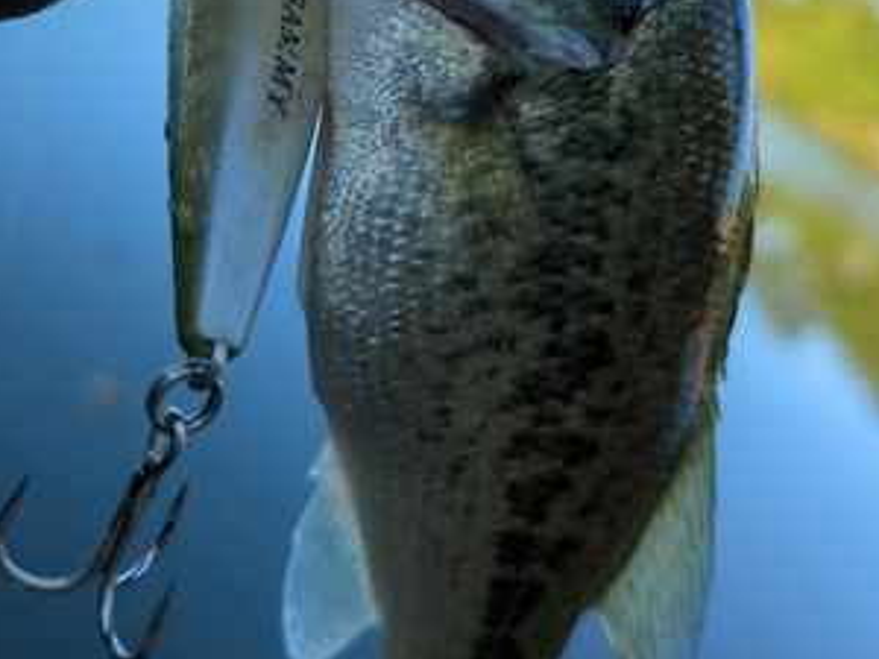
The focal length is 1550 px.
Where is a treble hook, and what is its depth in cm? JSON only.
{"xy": [127, 511], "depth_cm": 14.4}
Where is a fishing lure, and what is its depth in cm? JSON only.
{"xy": [221, 156], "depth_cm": 14.6}
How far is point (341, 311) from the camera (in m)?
0.155
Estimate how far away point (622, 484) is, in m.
0.159
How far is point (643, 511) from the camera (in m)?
0.162
